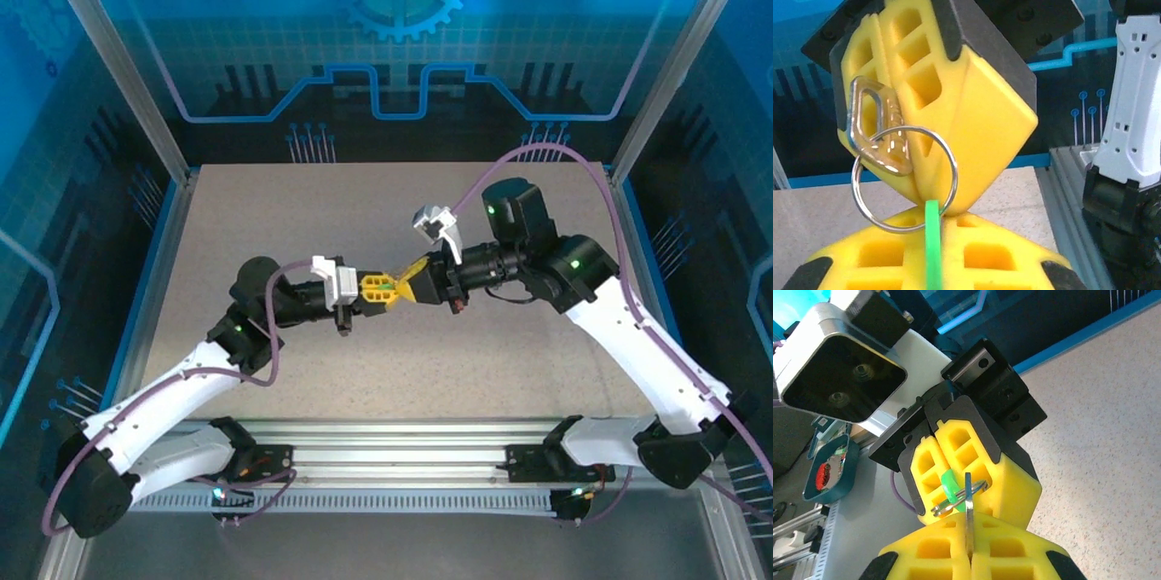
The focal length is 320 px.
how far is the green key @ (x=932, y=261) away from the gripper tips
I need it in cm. 3.5 cm
